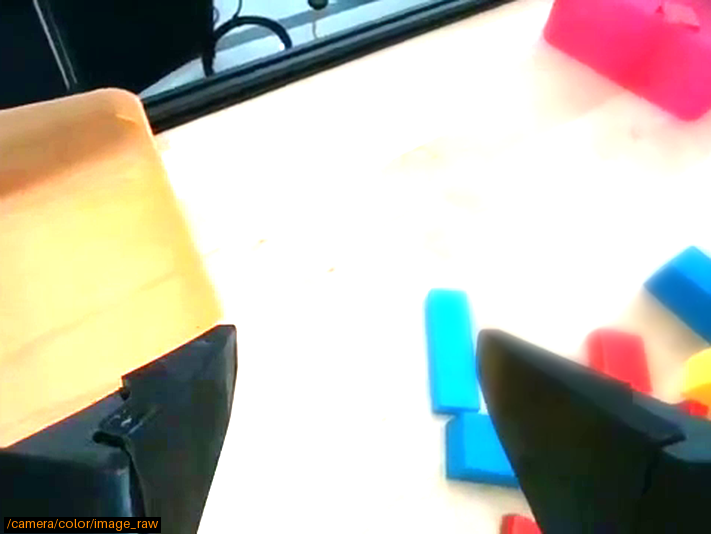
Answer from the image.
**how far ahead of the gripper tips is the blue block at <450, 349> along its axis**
0.156 m

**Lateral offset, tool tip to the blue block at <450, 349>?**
right by 0.071 m

